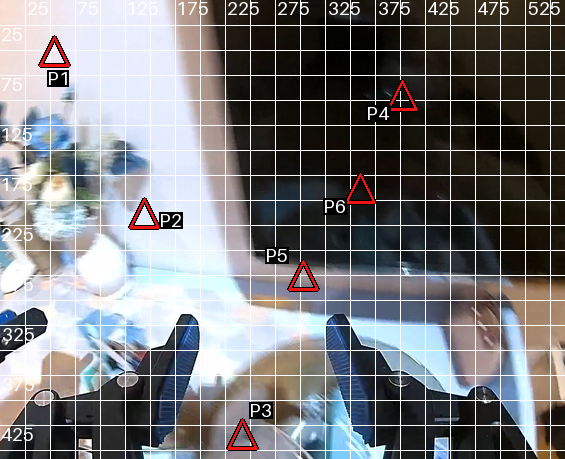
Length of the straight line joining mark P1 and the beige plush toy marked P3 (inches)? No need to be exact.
21 in
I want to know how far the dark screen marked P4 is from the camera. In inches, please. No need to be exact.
7 in
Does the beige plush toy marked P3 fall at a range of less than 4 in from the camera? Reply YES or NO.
NO
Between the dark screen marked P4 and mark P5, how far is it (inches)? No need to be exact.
13 in
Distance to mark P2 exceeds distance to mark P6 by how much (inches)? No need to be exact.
9 in
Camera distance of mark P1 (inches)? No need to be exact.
11 in
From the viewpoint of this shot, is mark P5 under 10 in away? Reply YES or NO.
NO
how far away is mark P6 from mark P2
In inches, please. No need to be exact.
14 in
